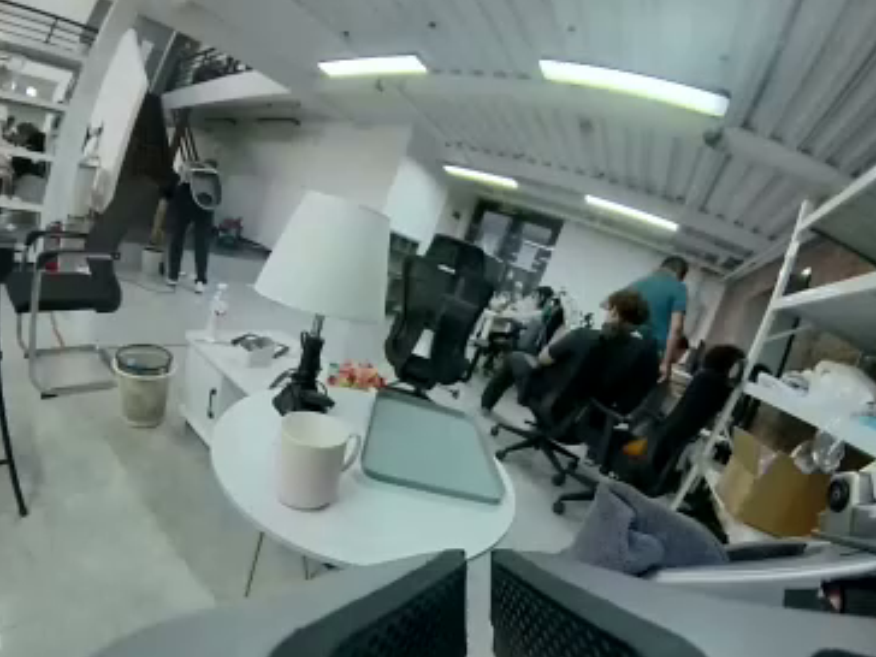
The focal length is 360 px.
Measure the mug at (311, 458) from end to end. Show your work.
Actual span ≈ 11.7 cm
Edge pixels: (306, 510), (316, 411)
Span in pixels = √((316 − 306)² + (510 − 411)²) = 100 px
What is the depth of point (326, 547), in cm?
35.0
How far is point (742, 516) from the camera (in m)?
0.94
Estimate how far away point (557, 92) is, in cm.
269.8
